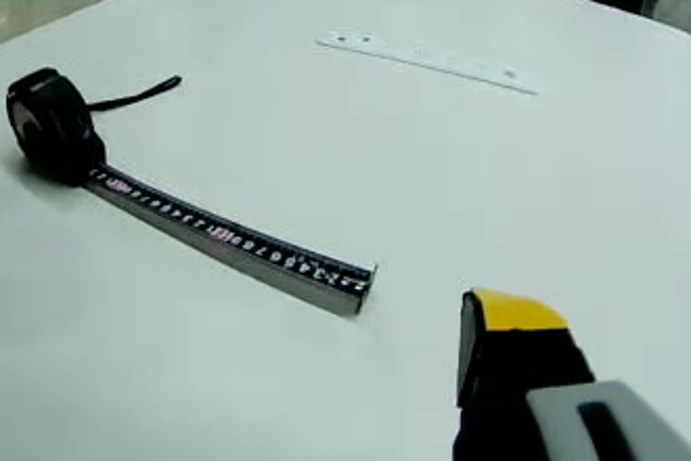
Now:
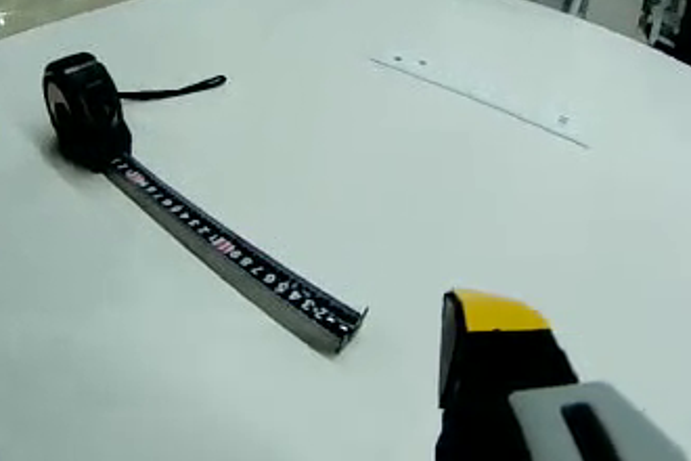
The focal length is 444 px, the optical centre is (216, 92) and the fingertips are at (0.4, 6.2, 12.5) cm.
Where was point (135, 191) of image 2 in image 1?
[118, 198]
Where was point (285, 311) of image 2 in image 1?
[298, 283]
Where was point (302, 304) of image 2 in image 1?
[313, 274]
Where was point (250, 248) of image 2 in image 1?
[249, 232]
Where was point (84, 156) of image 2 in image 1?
[60, 172]
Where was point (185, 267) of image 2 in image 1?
[183, 261]
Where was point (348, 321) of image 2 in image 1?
[361, 280]
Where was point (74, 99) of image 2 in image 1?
[44, 116]
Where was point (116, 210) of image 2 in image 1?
[101, 219]
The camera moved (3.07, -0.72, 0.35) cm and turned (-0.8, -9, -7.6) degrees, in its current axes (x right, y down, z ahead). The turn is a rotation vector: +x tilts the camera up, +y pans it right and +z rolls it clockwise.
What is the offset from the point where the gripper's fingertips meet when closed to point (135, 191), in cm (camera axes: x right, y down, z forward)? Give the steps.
Match in image 1: (118, 198)
Lens distortion: small
Corrected for the turn = (118, 198) rotated by (0.8, 9, 7.6) degrees = (177, 180)
Shift in x = 177 - 135 = 42 px
Pixels from centre = 177 - 216 = -39 px
Depth = (focal length · move right - pixels from centre · move ahead) / shift = (444 · 3.07 - (-39) · 0.35) / 42 = (1363.08 - (-13.65)) / 42 = 1376.73 / 42 = 32.8 cm
Right of the camera ≈ -6.2 cm
Down from the camera ≈ 7.5 cm
From the fingertips = (right, down, depth) - fingertips = (-6.2, 7.5, 32.8) - (0.4, 6.2, 12.5) = (-6.6, 1.3, 20.3) cm
Between the fingers? no
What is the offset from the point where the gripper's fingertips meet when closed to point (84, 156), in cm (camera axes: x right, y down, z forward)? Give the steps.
Match in image 1: (60, 172)
Lens distortion: too large to triangulate
Depth by eye ≈ 36.1 cm
Right of the camera ≈ -11.1 cm
Down from the camera ≈ 5.4 cm
From the fingertips = (right, down, depth) - fingertips = (-11.1, 5.4, 36.1) - (0.4, 6.2, 12.5) = (-11.5, -0.8, 23.6) cm
Between the fingers? no
